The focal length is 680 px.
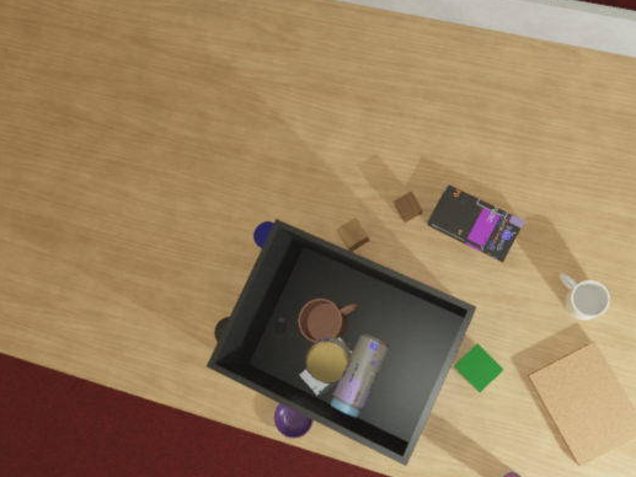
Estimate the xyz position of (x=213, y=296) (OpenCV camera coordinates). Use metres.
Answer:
(-0.228, 0.128, 1.506)

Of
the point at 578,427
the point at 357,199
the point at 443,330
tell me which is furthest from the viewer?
the point at 357,199

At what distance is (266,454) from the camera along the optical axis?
2.336 meters

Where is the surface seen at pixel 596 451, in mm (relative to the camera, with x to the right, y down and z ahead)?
(531, 408, 1272)

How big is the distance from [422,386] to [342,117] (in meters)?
0.610

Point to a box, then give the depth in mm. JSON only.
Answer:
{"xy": [479, 368], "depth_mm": 1297}

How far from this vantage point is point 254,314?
1.350 meters

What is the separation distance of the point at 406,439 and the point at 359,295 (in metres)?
0.309

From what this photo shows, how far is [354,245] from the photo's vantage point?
142.3cm

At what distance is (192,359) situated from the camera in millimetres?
1489

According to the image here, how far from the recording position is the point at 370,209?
58.01 inches

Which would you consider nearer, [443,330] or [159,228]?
[443,330]

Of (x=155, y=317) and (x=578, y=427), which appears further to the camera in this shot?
(x=155, y=317)

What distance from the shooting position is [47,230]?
1613 millimetres

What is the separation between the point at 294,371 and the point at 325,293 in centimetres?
17.8

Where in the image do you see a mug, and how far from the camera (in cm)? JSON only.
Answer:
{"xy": [584, 298], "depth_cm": 135.0}

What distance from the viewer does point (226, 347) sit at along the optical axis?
1.279 meters

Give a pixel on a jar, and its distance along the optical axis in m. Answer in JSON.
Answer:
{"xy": [359, 375], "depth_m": 1.230}

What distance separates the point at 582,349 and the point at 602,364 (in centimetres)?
4.6

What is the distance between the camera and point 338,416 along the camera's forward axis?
4.249 ft
